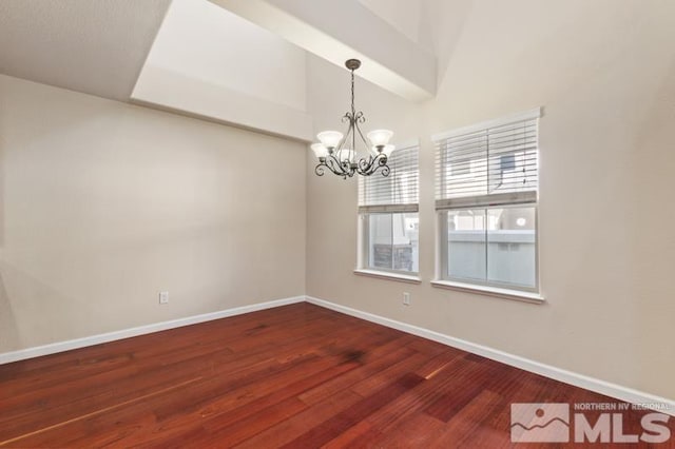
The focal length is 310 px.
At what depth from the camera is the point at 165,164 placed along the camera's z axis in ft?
11.8

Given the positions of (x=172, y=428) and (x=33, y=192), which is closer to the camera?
(x=172, y=428)

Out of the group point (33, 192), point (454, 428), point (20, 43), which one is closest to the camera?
point (454, 428)

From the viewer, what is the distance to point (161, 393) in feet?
7.47

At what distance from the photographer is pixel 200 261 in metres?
3.88

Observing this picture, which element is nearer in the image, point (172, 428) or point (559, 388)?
point (172, 428)

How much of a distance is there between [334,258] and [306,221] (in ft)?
2.76

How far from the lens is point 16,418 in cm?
198

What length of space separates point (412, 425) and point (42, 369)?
3.05 meters

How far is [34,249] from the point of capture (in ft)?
9.45

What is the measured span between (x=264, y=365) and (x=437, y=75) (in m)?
3.28

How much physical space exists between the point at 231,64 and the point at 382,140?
259 centimetres

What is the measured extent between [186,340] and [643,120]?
4289 mm

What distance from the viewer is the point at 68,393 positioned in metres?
2.27

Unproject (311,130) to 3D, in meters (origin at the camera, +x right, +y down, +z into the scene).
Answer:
(-0.39, -1.42, 4.70)

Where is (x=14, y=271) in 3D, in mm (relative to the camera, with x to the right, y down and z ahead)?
(-2914, 423, 2805)

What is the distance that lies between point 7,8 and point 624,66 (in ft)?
13.1

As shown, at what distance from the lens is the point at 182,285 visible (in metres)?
3.74

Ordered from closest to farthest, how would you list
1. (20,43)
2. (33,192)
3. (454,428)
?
(454,428) < (20,43) < (33,192)

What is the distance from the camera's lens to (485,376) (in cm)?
251

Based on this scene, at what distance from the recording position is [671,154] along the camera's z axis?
6.56 feet

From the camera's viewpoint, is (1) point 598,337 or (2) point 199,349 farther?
(2) point 199,349

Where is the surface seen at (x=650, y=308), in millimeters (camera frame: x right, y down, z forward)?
(2091, 561, 2080)
